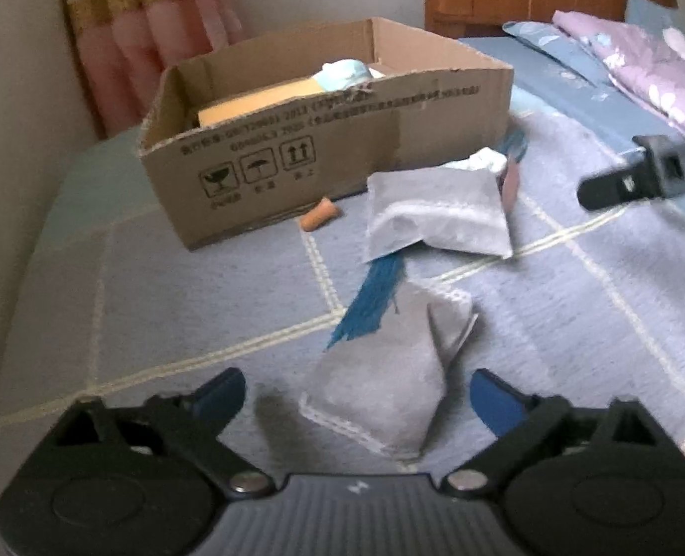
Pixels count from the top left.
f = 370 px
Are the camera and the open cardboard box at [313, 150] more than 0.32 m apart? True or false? False.
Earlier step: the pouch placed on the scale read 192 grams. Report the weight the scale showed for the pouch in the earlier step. The scale showed 192 grams.
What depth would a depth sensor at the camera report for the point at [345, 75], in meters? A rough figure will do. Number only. 0.26
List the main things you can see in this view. There is an open carton, two grey fabric pouches, blue tassel-like strands, a small orange piece, a checked cloth, some bedding and a black gripper.
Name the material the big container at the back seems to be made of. Corrugated cardboard
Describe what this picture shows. A black gripper is held over a checked cloth where small grey pouches and a few other items lie in front of an open brown box.
